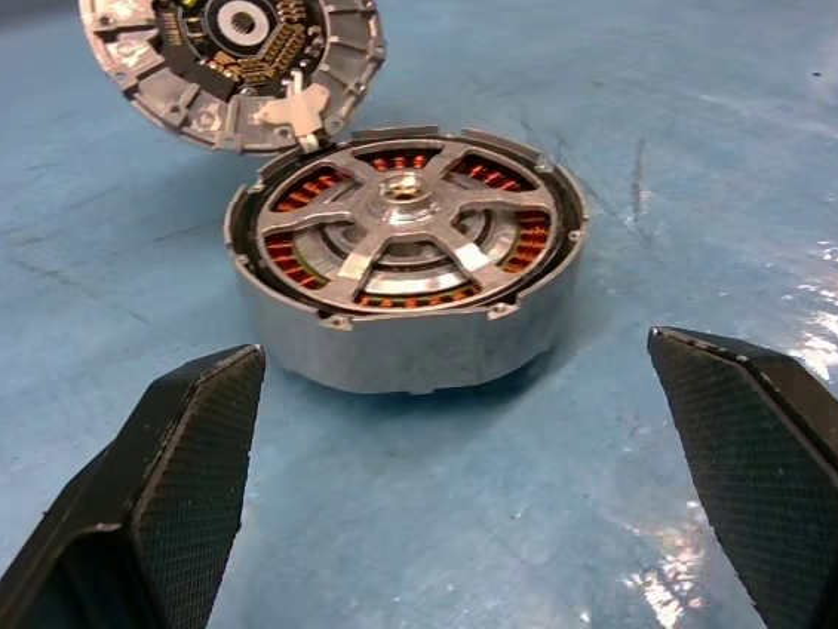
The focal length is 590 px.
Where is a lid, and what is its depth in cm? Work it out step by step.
Location: (232, 27)
Endpoints: (86, 35), (381, 35)
Apparent size = 381 - 86 = 295 px
Actual size: about 9.1 cm
Distance = focal length * actual size / apparent size = 590 * 9.1 / 295 = 18.2 cm
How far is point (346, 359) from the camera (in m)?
0.127
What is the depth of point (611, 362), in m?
0.154
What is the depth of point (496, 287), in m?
0.130
